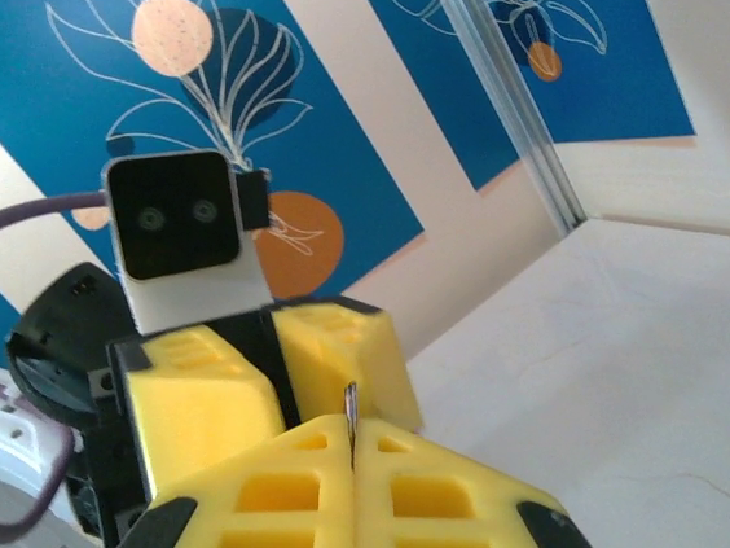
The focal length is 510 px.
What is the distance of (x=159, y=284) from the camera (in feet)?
0.559

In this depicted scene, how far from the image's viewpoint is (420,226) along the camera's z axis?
816mm

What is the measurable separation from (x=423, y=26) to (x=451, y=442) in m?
0.588

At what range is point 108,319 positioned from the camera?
0.235 meters

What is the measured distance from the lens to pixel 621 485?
0.440 meters

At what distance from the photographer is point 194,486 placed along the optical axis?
67 mm

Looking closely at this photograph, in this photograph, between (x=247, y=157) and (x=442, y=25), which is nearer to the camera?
(x=247, y=157)

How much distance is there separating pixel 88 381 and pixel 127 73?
1.832 feet

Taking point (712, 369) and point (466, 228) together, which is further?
point (466, 228)

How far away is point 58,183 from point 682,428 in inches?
29.45

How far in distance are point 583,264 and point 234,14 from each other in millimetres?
598

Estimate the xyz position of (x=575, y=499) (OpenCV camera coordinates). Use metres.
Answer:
(0.184, 0.197, 0.453)

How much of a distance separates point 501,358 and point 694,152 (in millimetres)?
338

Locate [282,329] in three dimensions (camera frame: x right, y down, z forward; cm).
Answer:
(-2.6, 1.7, 15.9)

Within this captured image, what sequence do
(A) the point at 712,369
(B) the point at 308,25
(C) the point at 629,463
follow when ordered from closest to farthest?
1. (C) the point at 629,463
2. (A) the point at 712,369
3. (B) the point at 308,25

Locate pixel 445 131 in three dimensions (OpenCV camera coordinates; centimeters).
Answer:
(12.7, -22.5, 80.0)

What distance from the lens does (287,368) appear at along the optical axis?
0.542 ft

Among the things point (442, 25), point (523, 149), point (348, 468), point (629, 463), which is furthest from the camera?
point (523, 149)

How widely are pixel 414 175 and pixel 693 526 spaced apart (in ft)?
1.835

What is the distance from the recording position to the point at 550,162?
843 millimetres

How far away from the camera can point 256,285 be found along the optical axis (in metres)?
0.185

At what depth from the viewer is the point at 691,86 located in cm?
55.6
